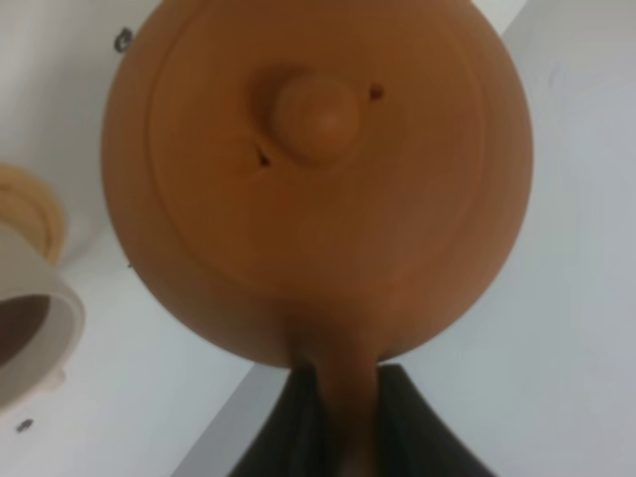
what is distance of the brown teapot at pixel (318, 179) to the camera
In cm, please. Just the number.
12
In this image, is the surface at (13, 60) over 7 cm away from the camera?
yes
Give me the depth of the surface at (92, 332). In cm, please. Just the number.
28
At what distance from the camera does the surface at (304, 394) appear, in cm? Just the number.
10
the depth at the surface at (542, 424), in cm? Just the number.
44
